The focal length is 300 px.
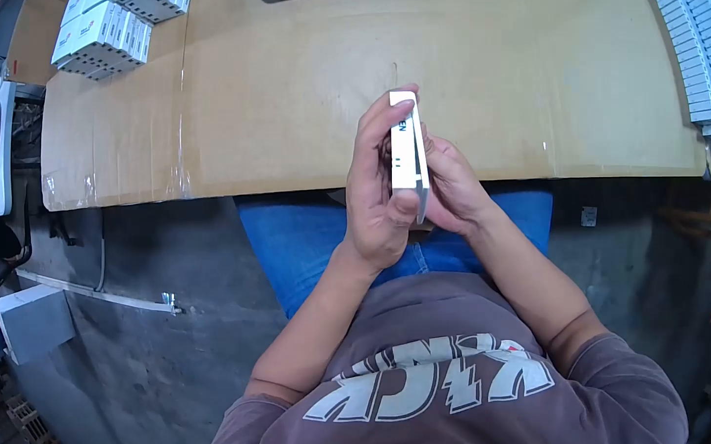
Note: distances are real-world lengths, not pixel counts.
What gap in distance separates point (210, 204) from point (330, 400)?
121.3 centimetres

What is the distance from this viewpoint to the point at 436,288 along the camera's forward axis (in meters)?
0.389

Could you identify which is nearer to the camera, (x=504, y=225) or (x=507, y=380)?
(x=507, y=380)

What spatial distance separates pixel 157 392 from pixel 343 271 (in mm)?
2018

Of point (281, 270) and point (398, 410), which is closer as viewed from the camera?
point (398, 410)

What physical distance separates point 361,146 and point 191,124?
370 millimetres

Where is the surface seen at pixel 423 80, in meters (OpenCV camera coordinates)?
(0.102, -0.205, 0.400)

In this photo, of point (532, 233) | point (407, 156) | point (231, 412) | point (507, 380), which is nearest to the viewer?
point (407, 156)

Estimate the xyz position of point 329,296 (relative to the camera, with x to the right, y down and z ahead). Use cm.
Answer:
(-2.8, 8.1, 32.0)

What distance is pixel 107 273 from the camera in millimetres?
1380

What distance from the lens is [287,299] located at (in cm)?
48.5

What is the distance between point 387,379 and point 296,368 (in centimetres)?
13.3

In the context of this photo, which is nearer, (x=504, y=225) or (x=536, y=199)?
(x=504, y=225)

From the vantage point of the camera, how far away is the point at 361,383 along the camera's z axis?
0.274 m

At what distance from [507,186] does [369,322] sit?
31.9 cm

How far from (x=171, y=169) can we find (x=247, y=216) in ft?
0.551

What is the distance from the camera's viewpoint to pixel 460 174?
29.3cm

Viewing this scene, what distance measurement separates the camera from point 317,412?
248 millimetres

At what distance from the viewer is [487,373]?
0.249m

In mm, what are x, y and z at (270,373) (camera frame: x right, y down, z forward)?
(-109, 203, 354)

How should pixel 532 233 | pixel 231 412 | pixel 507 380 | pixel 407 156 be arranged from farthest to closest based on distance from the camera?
pixel 532 233 → pixel 231 412 → pixel 507 380 → pixel 407 156

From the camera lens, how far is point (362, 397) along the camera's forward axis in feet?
0.839

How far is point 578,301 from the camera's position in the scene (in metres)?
0.322
